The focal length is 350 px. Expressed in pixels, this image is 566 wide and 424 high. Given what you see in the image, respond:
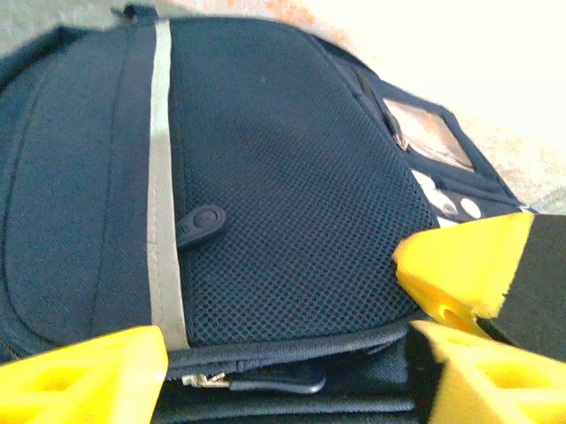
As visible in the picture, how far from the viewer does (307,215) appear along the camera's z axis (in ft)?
0.436

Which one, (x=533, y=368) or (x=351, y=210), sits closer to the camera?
(x=533, y=368)

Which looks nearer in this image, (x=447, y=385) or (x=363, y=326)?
(x=447, y=385)

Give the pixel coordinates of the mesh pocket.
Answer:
[292,222]

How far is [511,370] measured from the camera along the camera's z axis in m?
0.070

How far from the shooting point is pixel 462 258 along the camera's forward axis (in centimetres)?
9.6

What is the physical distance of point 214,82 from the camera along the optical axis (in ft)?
0.597

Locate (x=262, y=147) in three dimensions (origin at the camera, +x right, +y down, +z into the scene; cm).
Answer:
(-0.7, -2.9, 15.4)

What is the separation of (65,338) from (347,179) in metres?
0.115

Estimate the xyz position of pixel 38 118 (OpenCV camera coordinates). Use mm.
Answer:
(-111, -44, 160)

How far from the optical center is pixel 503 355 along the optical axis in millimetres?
70

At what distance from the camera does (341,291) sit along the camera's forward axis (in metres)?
0.116

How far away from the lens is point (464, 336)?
0.259ft

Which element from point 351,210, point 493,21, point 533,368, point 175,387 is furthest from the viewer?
point 493,21

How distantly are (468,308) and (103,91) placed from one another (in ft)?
0.604

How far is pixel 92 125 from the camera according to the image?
15.8cm

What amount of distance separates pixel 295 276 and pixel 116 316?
59mm

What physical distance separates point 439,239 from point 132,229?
105 millimetres
